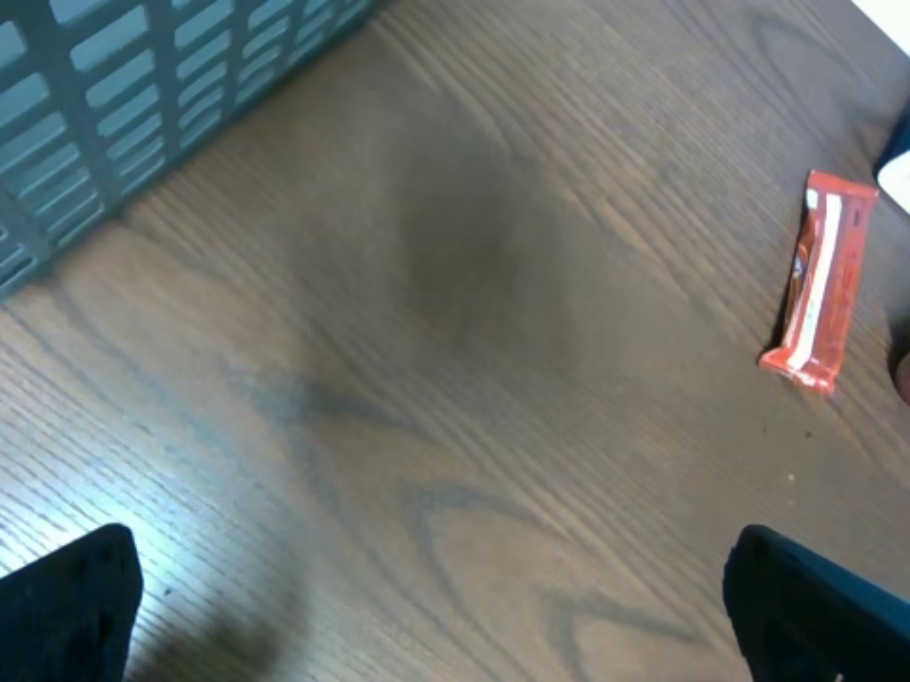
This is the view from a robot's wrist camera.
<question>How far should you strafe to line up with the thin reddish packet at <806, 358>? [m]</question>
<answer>0.27 meters right</answer>
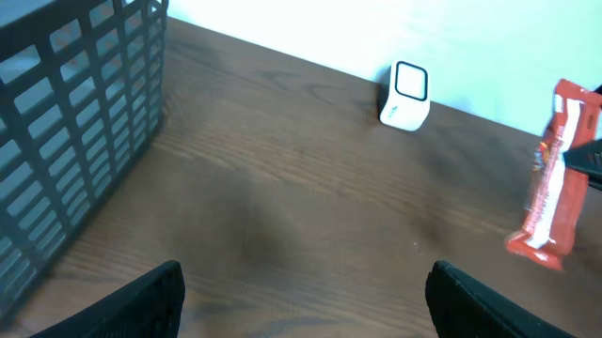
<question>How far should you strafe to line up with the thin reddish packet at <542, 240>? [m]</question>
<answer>0.22 meters right</answer>
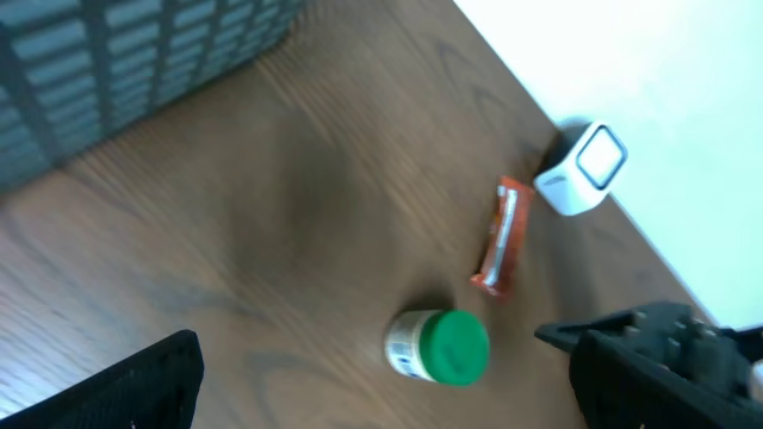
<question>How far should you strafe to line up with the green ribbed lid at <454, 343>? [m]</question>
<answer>0.06 meters right</answer>
